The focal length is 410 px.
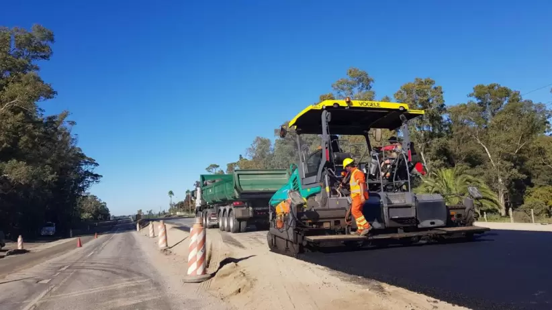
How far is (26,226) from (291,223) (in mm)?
43421

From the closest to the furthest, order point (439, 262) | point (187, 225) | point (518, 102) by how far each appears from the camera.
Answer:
point (439, 262) → point (187, 225) → point (518, 102)

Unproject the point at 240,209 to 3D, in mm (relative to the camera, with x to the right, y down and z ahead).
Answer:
(-1635, 2460, 18812)

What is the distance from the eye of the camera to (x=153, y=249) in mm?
17250

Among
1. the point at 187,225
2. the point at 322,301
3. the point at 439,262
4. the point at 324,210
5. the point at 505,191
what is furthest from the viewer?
the point at 187,225

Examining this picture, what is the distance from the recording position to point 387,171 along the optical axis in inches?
340

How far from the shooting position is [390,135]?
11.2 meters

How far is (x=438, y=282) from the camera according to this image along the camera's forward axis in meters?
5.30

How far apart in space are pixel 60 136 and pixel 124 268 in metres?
45.5

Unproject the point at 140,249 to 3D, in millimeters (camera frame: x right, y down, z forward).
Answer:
(-5807, 4029, 17656)

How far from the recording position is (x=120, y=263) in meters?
12.6

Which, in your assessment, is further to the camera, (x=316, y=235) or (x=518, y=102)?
(x=518, y=102)

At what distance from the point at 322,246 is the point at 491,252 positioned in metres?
2.87

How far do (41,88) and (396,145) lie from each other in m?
30.5

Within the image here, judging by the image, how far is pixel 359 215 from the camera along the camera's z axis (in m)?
7.50

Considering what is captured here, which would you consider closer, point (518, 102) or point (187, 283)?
point (187, 283)

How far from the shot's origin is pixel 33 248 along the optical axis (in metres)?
25.1

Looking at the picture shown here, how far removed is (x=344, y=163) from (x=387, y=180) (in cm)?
133

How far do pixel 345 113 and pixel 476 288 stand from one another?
471cm

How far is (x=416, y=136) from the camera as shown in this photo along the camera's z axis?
31672 mm

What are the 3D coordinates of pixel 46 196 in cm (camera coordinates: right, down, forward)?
(-2443, 446, 4391)

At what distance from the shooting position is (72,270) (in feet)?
37.7

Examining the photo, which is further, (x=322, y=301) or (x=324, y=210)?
(x=324, y=210)
